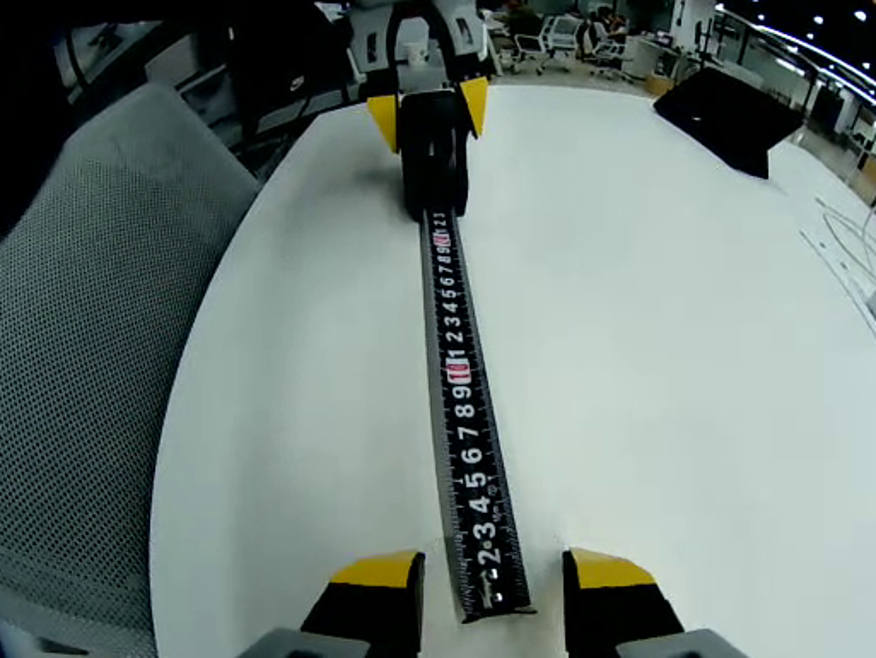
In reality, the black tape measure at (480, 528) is 24 mm wide.
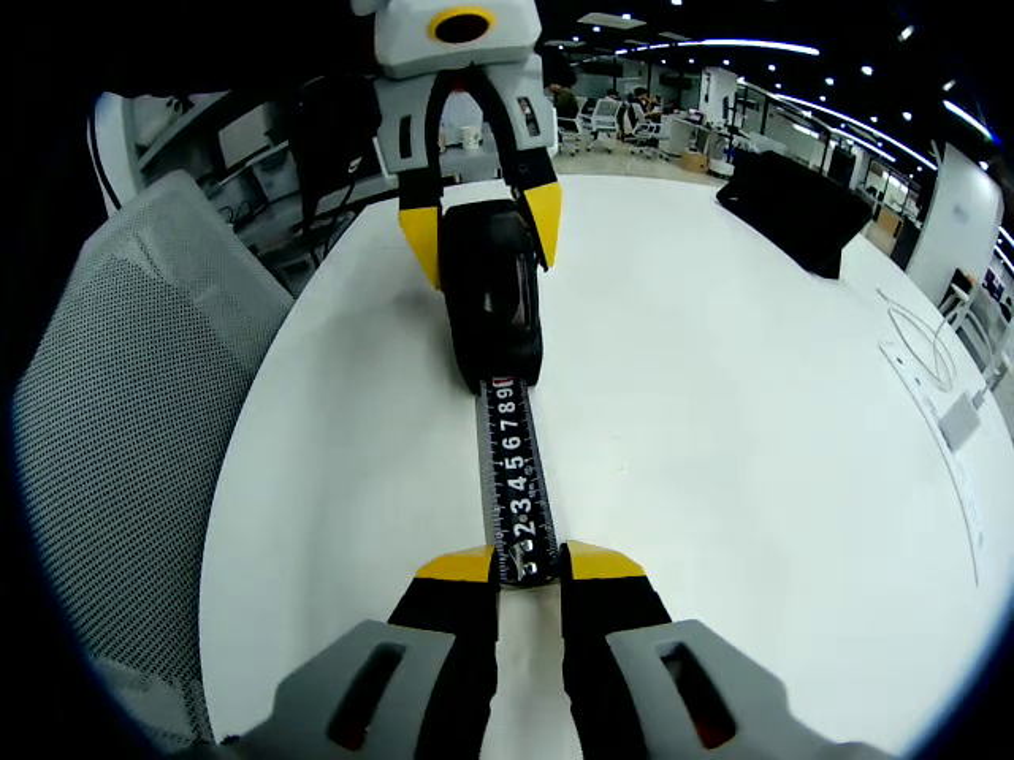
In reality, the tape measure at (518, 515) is 24 mm wide.
